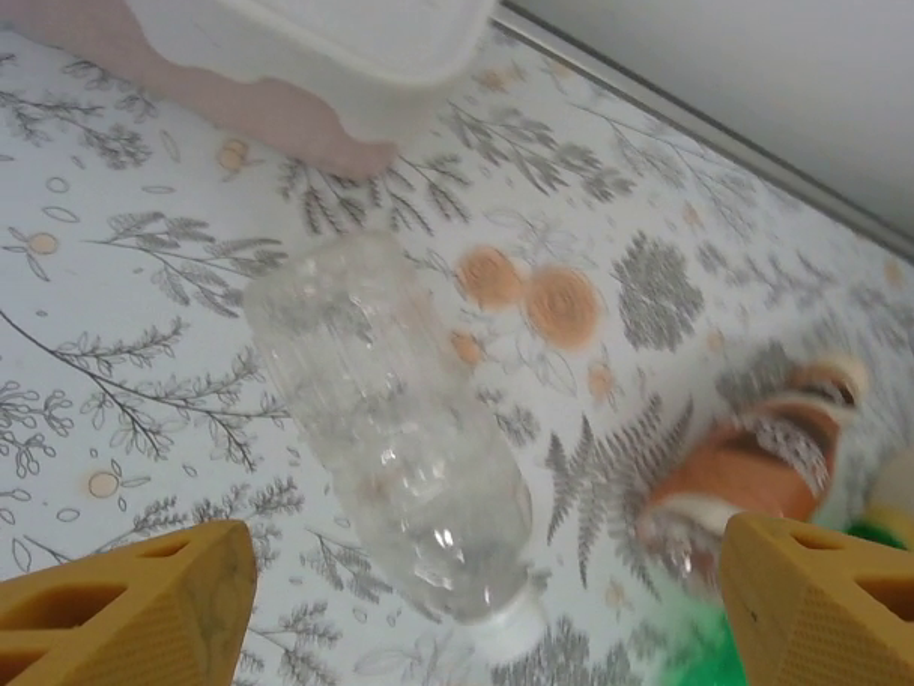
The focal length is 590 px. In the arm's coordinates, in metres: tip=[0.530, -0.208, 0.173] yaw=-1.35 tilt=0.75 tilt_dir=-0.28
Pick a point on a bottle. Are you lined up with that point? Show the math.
Bottle: pixel (767, 461)
Spot straight below the gripper: (330, 488)
Error right in the image ≈ 0.180 m
Error up in the image ≈ 0.006 m
Image right, in the arm's axes = (cos(yaw), sin(yaw)) = (cos(-1.35), sin(-1.35)) = (0.219, -0.976)
Image up, in the arm's axes = (-sin(yaw), cos(yaw)) = (0.976, 0.219)
Move = error right · image right + error up · image up = 0.180 · (0.219, -0.976) + 0.006 · (0.976, 0.219) = (0.045, -0.174) m
New position = tip + move = (0.530, -0.208) + (0.045, -0.174) = (0.575, -0.382) m
Length of the move = √(0.045² + (-0.174)²) = 0.180 m
Lined up (within 0.02 m)? 0.180 ≥ 0.02, so no
